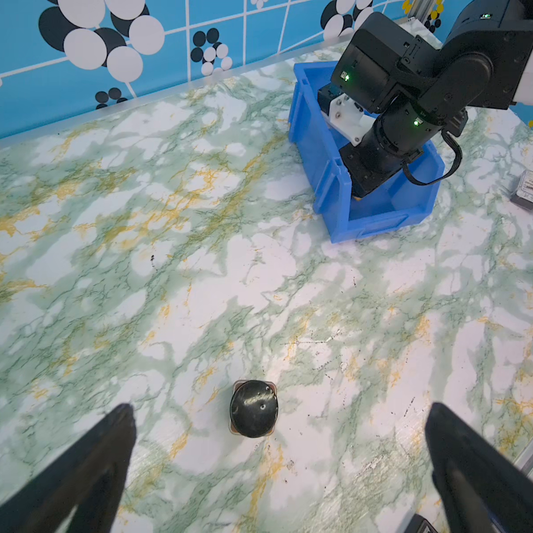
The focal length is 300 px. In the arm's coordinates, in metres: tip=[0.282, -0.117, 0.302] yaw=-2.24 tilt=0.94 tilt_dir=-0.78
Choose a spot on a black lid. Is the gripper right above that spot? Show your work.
Black lid: at (253, 408)
Where the gripper would land: (238, 416)
Error right in the picture: about 0.012 m
Error up in the picture: about 0.006 m
Picture right, in the arm's axes = (cos(yaw), sin(yaw)) = (cos(-2.24), sin(-2.24)) = (-0.620, -0.784)
Picture up, in the arm's axes = (-sin(yaw), cos(yaw)) = (0.784, -0.620)
Move = error right * picture right + error up * picture up = 0.012 * (-0.620, -0.784) + 0.006 * (0.784, -0.620) = (-0.003, -0.013) m
Target = tip + move = (0.282, -0.117) + (-0.003, -0.013) = (0.279, -0.130) m
Distance to move = sqrt((-0.003)^2 + (-0.013)^2) = 0.013 m
Lined up (within 0.02 m)? 0.013 < 0.02, so yes
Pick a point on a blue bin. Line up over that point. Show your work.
Blue bin: at (364, 221)
Where the gripper would land: (238, 416)
Error right in the picture: about 0.167 m
Error up in the picture: about 0.226 m
Picture right, in the arm's axes = (cos(yaw), sin(yaw)) = (cos(-2.24), sin(-2.24)) = (-0.620, -0.784)
Picture up, in the arm's axes = (-sin(yaw), cos(yaw)) = (0.784, -0.620)
Move = error right * picture right + error up * picture up = 0.167 * (-0.620, -0.784) + 0.226 * (0.784, -0.620) = (0.074, -0.271) m
Target = tip + move = (0.282, -0.117) + (0.074, -0.271) = (0.356, -0.388) m
Distance to move = sqrt(0.074^2 + (-0.271)^2) = 0.281 m
Lined up to begin with (within 0.02 m)? 0.281 >= 0.02, so no
